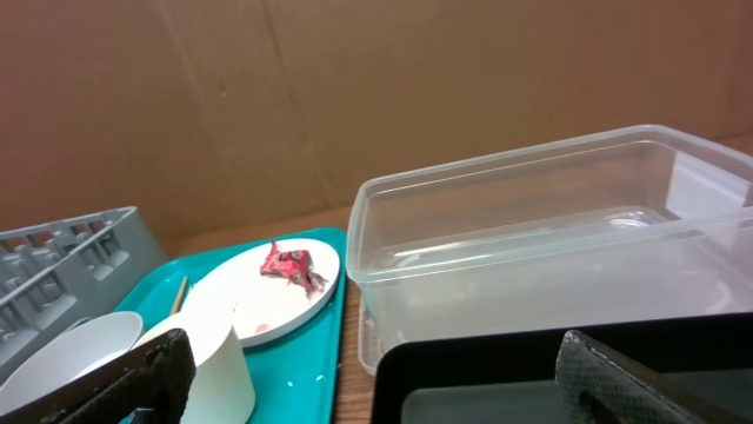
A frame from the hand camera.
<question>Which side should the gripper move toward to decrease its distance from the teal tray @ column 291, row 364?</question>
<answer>Left.</answer>
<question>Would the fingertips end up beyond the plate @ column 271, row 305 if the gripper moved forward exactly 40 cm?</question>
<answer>Yes.</answer>
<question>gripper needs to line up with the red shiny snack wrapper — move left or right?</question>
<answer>Left.</answer>
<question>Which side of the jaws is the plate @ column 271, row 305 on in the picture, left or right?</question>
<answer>Left.</answer>
